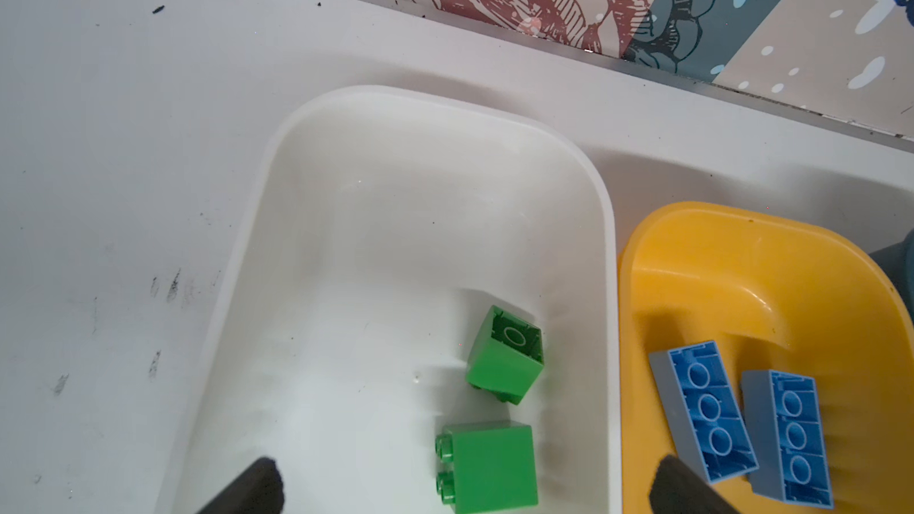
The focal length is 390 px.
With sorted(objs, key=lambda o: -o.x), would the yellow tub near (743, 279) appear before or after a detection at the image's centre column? Before.
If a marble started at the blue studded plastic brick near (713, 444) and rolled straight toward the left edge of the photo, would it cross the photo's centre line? Yes.
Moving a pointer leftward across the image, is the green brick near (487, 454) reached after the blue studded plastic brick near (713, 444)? Yes.
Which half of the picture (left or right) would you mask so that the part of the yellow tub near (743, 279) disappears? Right.
